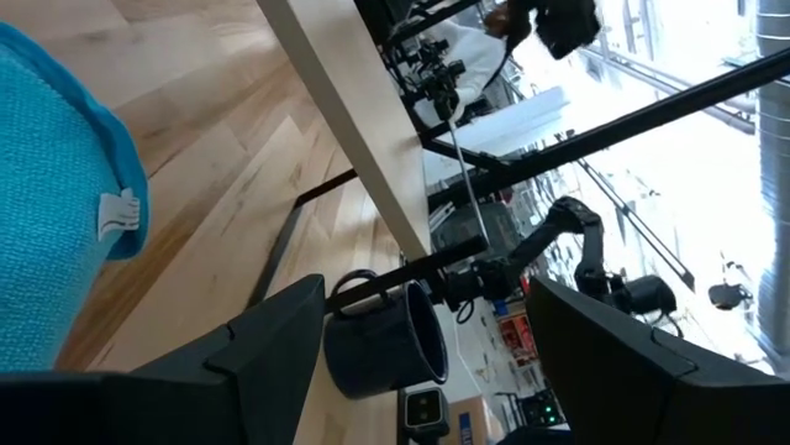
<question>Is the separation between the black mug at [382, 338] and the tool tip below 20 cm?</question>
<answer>nope</answer>
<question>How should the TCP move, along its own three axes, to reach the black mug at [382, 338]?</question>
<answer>2.5 cm to the left, 16.3 cm down, 20.9 cm forward</answer>
